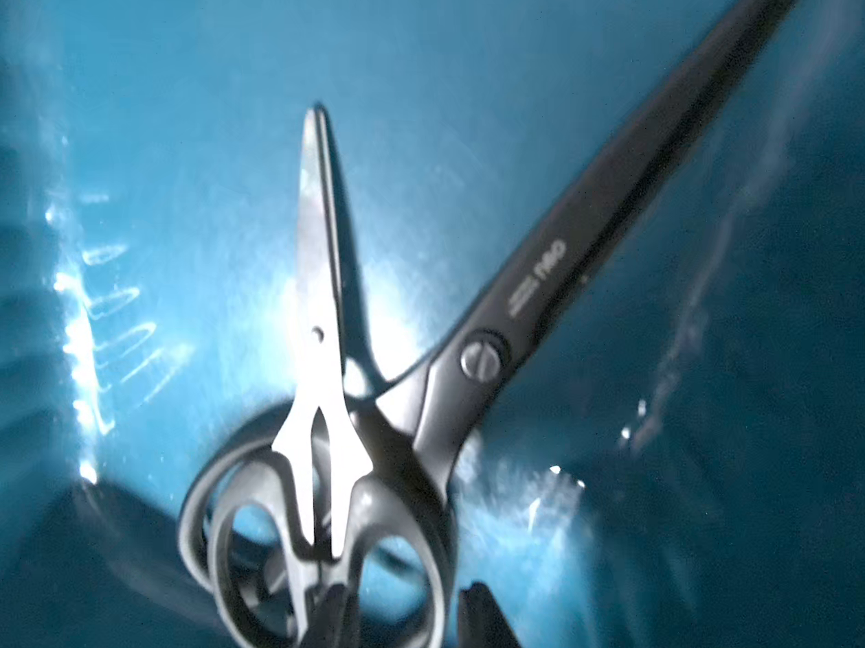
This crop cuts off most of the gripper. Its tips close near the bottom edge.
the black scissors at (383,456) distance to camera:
102 millimetres
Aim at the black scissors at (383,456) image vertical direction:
up
